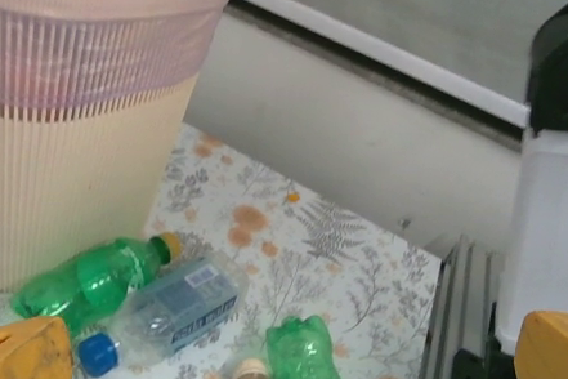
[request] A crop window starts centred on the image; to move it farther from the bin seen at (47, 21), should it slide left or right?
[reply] right
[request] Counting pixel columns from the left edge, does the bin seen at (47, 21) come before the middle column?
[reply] yes
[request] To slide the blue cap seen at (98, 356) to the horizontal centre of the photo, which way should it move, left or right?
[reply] right
